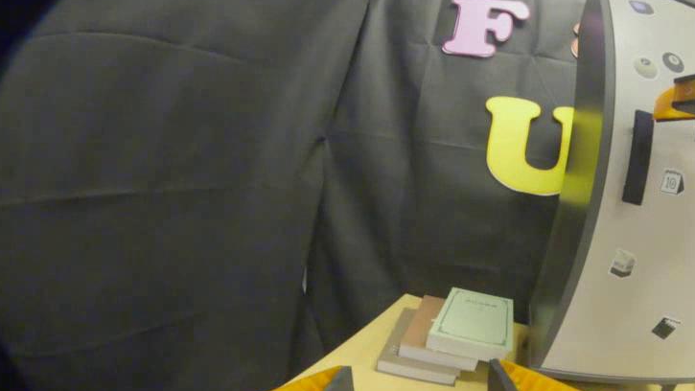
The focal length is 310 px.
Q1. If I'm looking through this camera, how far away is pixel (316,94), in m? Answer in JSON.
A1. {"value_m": 0.996}

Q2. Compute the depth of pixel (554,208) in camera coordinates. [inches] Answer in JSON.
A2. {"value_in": 29.6}

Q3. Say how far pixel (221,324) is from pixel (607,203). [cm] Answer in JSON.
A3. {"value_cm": 100.6}

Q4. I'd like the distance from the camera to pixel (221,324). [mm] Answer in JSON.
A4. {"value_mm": 813}

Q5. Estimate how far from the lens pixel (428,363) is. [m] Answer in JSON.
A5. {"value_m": 0.532}

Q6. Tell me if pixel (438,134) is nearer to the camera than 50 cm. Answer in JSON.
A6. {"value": false}

